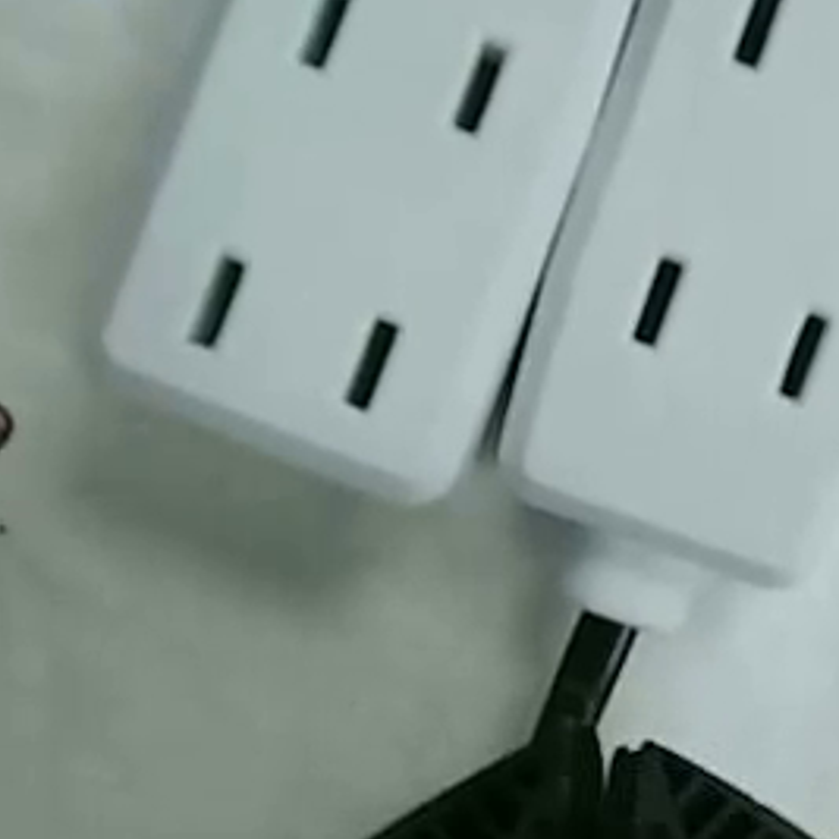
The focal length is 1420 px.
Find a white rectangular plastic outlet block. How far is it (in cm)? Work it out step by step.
Pixel: (328, 287)
Edges: (198, 82), (556, 218)
Apparent size = sqrt((556 - 198)^2 + (218 - 82)^2) = 383 px
Real size ≈ 2.8 cm
Distance from the camera = focal length * real size / apparent size = 1420 * 2.8 / 383 = 10.4 cm
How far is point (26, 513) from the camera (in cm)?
13.0
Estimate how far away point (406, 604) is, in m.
0.132
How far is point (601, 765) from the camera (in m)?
0.132
